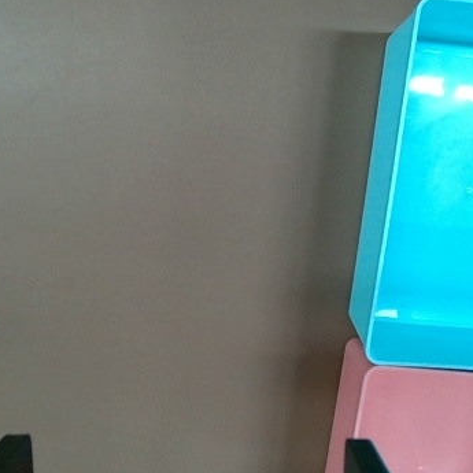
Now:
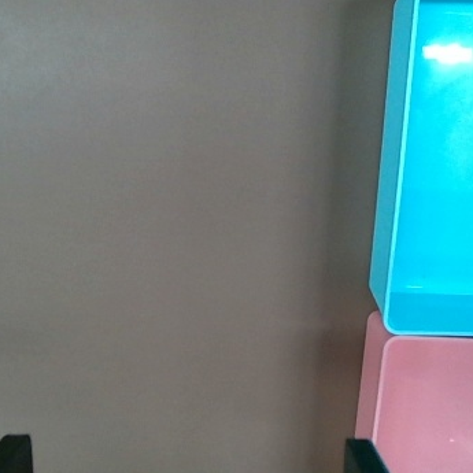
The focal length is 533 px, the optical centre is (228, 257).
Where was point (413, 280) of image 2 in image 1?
[392, 309]
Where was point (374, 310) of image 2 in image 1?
[353, 337]
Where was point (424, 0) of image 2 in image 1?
[419, 39]
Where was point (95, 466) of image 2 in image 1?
out of view
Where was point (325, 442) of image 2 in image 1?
[297, 467]
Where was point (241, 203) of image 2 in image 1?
[227, 225]
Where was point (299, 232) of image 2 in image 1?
[283, 257]
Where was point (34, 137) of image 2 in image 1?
[18, 146]
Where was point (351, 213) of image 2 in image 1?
[335, 240]
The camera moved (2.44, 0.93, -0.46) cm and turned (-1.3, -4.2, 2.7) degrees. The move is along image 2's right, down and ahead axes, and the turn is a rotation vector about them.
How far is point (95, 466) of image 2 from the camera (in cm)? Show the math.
Same point in image 1: out of view, so can't triangulate
Depth by eye ≈ 64.7 cm
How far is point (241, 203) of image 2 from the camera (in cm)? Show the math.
Same point in image 1: (227, 225)
Lens distortion: small
Corrected for the turn = (227, 225) rotated by (1.3, 4.2, -2.7) degrees = (264, 212)
Shift in x = 264 - 241 = 23 px
Pixels from centre = 264 - 228 = 36 px
Depth = (focal length · move right - pixels from centre · move ahead) / shift = (533 · 2.44 - 36 · (-0.46)) / 23 = (1300.52 - (-16.56)) / 23 = 1317.08 / 23 = 57.3 cm
